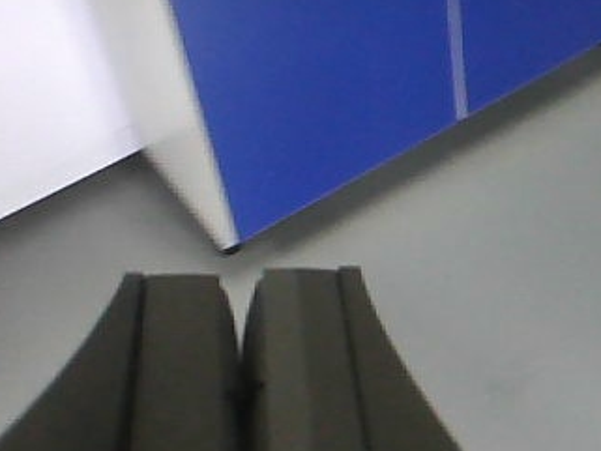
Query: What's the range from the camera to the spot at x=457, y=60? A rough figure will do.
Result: 1.3 m
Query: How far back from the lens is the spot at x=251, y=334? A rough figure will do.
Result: 0.1 m
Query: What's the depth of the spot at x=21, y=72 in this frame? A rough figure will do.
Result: 1.3 m
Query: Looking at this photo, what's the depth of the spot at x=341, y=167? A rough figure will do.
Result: 1.3 m
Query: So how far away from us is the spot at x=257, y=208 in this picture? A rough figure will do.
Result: 1.2 m
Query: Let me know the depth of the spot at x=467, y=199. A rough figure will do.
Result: 1.3 m
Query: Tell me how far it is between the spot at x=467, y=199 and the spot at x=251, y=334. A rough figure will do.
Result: 1.2 m
